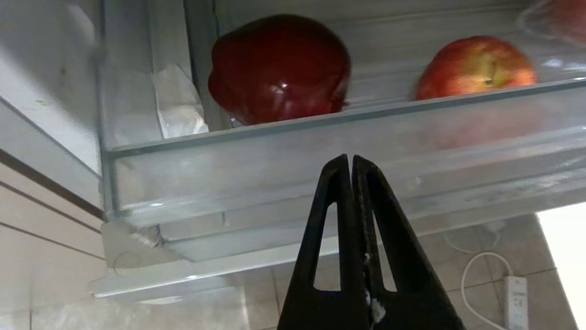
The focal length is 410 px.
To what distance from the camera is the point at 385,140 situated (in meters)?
0.202

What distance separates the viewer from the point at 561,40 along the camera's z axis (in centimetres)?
38.3

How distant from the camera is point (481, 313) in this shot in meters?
1.076

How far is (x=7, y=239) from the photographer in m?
0.427

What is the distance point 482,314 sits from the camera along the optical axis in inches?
42.38

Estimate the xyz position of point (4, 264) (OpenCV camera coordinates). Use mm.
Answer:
(-356, 123, 516)

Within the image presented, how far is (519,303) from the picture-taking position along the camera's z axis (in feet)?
3.586

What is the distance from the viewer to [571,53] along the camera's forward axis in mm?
389

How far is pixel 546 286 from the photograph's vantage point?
1119 mm

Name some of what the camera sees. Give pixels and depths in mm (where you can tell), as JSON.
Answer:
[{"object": "red-yellow apple", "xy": [474, 67]}, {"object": "power strip", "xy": [517, 305], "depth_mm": 1093}, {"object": "dark red apple", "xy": [281, 69]}]

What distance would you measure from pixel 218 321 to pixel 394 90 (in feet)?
2.911

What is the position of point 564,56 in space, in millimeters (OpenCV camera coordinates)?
(264, -105, 389)
